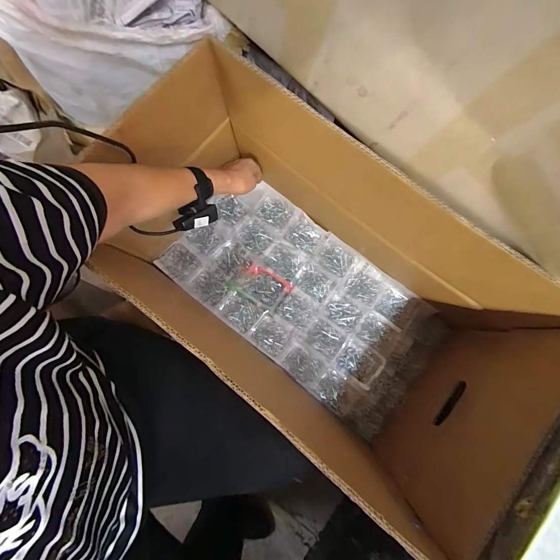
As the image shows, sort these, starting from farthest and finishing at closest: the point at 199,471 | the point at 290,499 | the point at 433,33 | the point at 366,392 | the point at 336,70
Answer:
the point at 290,499 > the point at 366,392 > the point at 199,471 > the point at 336,70 > the point at 433,33

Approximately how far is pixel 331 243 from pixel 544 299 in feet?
1.28

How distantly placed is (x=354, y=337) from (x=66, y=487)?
1.683ft

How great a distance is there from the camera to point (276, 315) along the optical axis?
2.176 ft

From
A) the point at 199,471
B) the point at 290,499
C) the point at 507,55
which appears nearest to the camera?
the point at 507,55

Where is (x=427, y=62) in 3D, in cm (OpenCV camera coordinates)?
(13.7, -20.2, 27.1)

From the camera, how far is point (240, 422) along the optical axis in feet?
1.67

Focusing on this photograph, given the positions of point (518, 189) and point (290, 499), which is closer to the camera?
point (518, 189)

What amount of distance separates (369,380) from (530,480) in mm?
335

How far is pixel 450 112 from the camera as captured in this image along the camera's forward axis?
29.3 centimetres

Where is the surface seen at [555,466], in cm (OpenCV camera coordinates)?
(26.6, 17.9, 29.2)

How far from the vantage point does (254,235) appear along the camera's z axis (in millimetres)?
670

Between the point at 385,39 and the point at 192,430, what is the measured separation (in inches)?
22.14

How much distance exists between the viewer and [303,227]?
2.216 feet

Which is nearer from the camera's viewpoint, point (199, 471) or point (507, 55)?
point (507, 55)

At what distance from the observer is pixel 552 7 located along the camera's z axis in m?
0.18

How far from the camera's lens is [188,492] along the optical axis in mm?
492

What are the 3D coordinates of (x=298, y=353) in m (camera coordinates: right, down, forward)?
(0.040, 0.150, 0.646)

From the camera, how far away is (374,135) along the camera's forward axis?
14.60 inches

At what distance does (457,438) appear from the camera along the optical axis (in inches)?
17.38

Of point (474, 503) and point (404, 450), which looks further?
point (404, 450)

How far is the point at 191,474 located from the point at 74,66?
577 mm

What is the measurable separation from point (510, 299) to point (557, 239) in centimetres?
14.7
